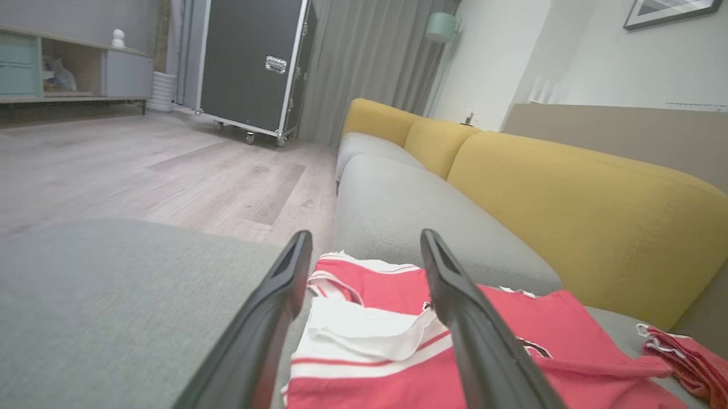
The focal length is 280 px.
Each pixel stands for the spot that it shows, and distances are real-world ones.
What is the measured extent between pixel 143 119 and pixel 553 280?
115.38 inches

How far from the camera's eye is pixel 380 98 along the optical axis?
3.475 metres

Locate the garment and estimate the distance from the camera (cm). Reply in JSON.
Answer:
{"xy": [398, 347], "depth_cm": 23.0}

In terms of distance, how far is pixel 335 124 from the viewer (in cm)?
353.9

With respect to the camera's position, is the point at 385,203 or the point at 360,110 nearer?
the point at 385,203

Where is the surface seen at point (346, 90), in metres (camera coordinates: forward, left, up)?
(3.406, 0.213, 1.560)

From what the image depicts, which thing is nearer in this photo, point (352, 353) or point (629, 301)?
point (352, 353)

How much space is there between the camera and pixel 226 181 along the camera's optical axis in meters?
1.530

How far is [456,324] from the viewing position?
0.243ft

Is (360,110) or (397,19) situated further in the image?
(397,19)

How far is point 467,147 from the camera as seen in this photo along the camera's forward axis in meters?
1.540

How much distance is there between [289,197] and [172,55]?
8.180 ft

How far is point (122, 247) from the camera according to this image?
30.5cm

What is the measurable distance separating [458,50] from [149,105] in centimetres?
313.0

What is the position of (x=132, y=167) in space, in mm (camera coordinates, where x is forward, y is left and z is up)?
(1349, 1148, 245)

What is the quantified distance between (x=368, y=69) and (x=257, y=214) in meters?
2.773

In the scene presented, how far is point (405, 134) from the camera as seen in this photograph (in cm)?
275.5

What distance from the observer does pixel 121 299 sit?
9.21 inches
